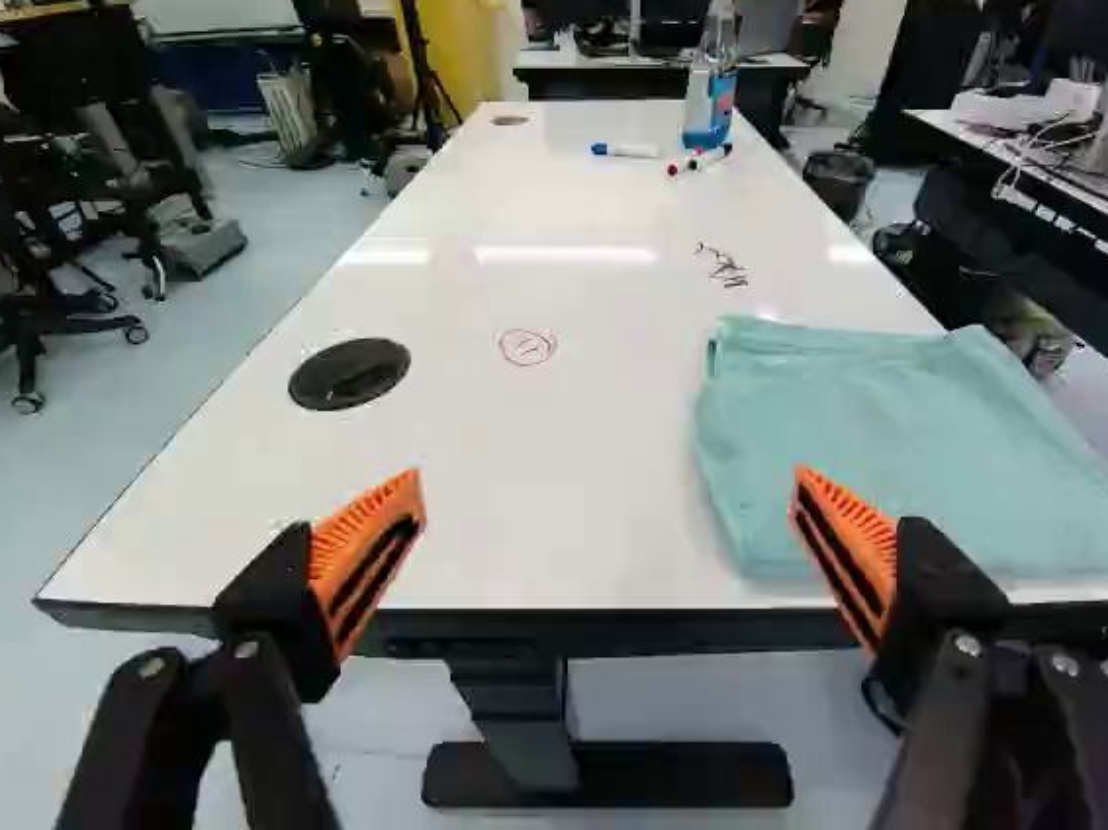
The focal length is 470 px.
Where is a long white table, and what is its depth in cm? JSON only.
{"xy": [527, 558], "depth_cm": 24.8}
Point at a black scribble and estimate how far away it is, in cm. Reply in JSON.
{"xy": [721, 265], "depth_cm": 50.3}
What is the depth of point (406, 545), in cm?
17.1
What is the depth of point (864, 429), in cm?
29.6
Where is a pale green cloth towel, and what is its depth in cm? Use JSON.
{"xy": [877, 441], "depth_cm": 28.9}
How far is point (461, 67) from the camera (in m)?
3.872
